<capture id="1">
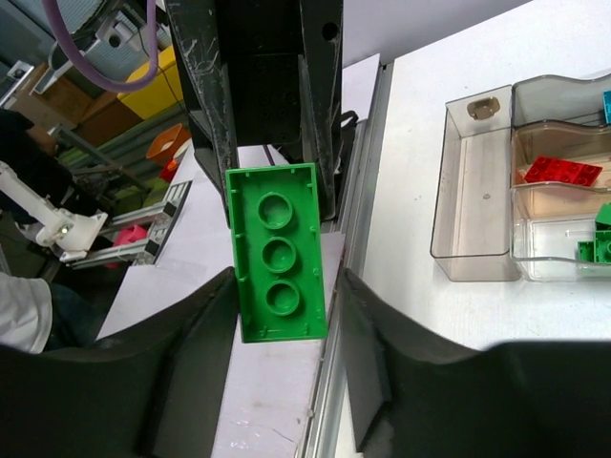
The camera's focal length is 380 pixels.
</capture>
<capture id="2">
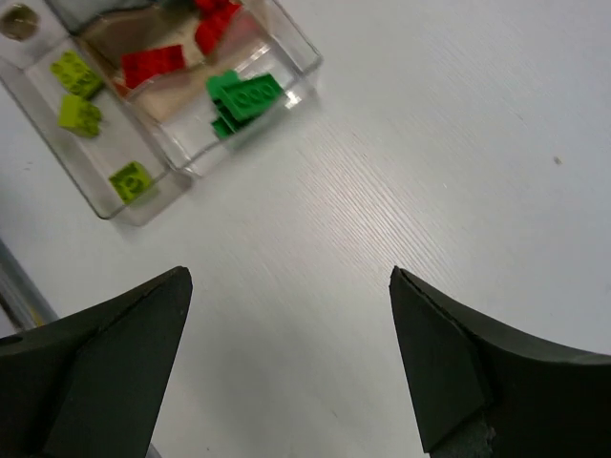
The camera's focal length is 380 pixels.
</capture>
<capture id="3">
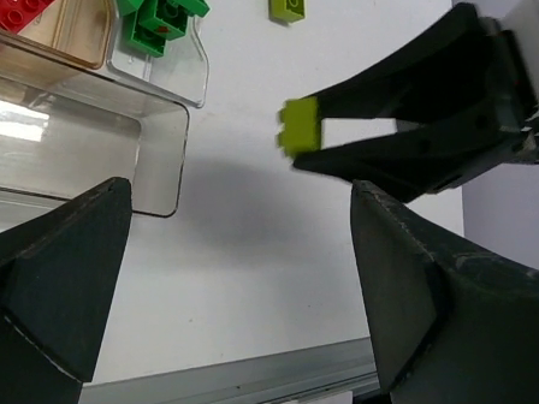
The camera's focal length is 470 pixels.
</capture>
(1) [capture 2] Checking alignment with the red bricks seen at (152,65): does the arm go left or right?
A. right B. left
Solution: B
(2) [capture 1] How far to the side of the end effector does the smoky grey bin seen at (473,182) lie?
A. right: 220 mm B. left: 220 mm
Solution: A
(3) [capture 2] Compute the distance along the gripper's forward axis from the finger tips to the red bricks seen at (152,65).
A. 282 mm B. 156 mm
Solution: A
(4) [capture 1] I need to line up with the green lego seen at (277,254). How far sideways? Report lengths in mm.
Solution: Left: 4 mm
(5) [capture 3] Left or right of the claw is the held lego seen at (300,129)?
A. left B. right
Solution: B
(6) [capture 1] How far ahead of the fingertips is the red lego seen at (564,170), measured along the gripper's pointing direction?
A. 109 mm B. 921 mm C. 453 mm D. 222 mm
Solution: D
